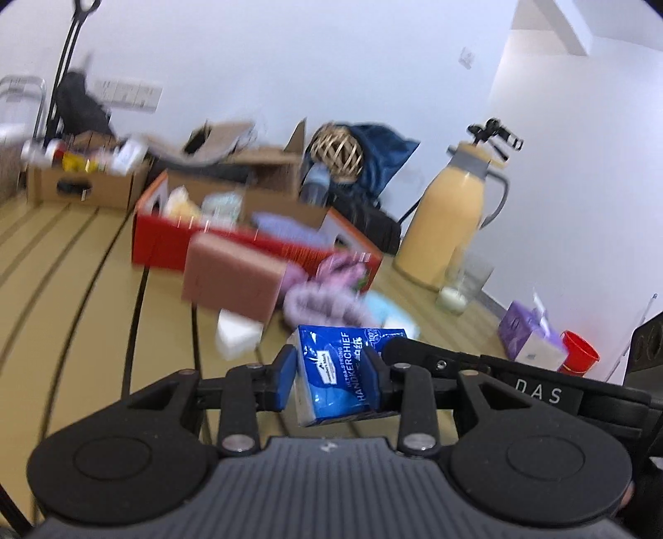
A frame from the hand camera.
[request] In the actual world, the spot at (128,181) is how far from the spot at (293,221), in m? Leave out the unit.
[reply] 0.321
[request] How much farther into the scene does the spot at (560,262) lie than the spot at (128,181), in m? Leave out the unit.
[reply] 1.307
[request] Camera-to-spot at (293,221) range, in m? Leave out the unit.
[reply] 0.595
